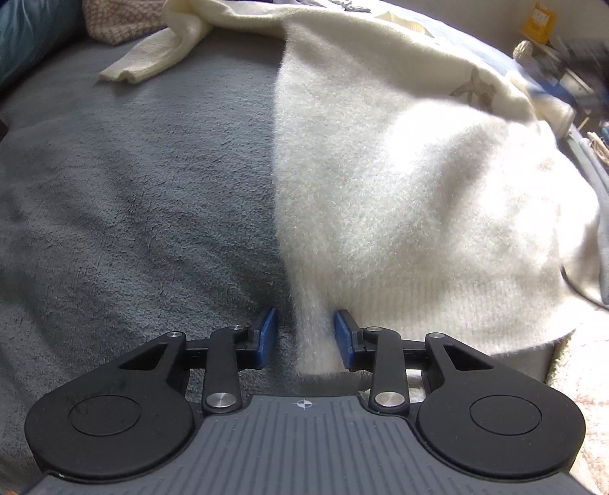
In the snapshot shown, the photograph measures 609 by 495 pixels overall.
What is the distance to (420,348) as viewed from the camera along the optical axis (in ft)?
0.302

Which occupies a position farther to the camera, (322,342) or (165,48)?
(165,48)

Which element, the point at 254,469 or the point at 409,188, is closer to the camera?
the point at 254,469

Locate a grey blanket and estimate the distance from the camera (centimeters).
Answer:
[133,183], 15.3 centimeters

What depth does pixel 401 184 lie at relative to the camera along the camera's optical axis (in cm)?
15.7

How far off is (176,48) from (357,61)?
20.0 centimetres

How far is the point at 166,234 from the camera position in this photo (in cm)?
14.5

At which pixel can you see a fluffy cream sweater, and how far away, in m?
(400, 183), 0.157 m

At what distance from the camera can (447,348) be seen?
3.46 inches

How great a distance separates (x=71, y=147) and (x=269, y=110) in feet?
0.547

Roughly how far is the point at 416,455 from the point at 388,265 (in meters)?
0.104

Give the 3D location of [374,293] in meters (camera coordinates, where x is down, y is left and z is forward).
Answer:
(0.021, -0.034, 0.138)

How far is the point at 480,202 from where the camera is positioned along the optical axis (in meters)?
0.164

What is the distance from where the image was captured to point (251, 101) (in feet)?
0.682

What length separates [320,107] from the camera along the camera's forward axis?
18.4cm

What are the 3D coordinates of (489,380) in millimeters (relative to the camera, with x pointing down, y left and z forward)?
(37, -52, 63)

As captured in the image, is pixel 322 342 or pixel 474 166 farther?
pixel 474 166

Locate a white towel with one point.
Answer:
[582,381]

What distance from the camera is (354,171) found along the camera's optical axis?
0.162 m

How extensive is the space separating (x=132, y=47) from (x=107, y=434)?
0.415 metres
